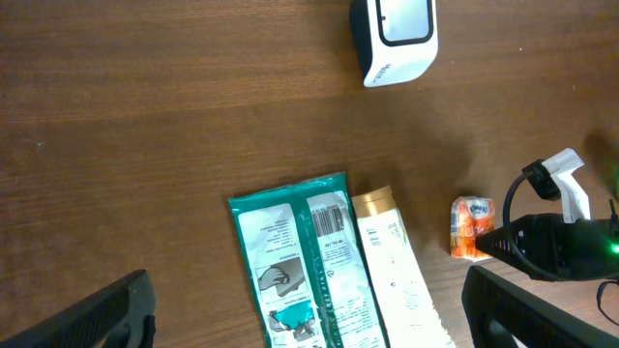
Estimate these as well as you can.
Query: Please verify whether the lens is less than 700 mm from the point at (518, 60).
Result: Yes
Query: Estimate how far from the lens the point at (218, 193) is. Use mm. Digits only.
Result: 363
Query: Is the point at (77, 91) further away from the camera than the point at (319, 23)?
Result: No
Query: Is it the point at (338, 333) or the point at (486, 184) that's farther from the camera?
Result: point at (486, 184)
